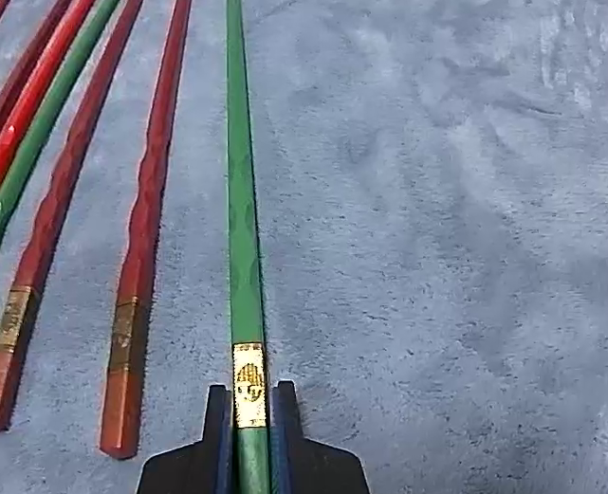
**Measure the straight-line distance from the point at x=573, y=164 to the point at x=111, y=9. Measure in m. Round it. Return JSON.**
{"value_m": 0.19}

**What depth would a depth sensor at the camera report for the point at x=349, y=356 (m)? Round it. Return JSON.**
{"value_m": 0.14}

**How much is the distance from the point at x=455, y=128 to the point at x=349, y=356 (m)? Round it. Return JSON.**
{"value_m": 0.08}

